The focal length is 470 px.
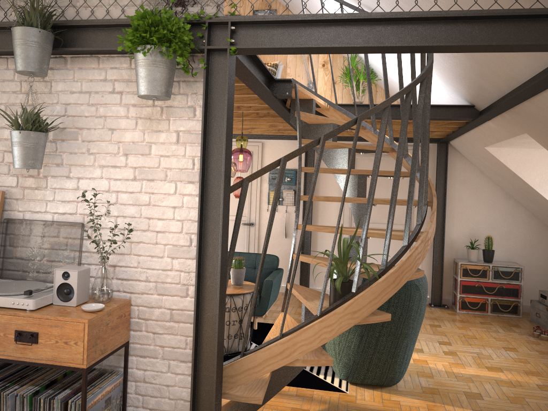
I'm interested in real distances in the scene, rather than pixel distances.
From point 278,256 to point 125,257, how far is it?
15.7ft

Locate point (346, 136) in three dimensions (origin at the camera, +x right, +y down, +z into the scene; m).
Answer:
(1.02, -0.69, 6.69)

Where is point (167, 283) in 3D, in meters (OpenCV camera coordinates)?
(-0.60, 0.55, 2.66)

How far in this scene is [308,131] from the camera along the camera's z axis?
14.2 feet

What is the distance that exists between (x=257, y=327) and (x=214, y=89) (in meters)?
3.52

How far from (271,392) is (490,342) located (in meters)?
3.21

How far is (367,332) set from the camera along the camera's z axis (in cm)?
380

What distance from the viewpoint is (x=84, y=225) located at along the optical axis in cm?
275

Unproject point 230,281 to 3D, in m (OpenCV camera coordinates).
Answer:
(-0.46, 1.01, 5.02)

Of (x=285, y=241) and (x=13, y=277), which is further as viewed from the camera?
(x=285, y=241)

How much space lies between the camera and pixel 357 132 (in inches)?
110

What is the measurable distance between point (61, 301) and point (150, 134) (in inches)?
39.7

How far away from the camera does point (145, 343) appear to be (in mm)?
2677

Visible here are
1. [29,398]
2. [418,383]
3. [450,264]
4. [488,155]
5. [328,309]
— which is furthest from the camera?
[450,264]

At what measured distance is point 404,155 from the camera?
406 cm

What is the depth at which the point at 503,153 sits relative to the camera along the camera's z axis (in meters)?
5.60

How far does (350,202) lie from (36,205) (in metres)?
2.17

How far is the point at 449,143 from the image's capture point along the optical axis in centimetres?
679

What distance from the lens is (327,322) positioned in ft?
8.80

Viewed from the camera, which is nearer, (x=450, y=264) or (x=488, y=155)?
(x=488, y=155)

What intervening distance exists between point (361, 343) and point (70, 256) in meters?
2.34

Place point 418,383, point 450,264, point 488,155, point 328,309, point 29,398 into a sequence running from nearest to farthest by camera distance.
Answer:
point 29,398, point 328,309, point 418,383, point 488,155, point 450,264

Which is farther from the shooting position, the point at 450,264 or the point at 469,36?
the point at 450,264
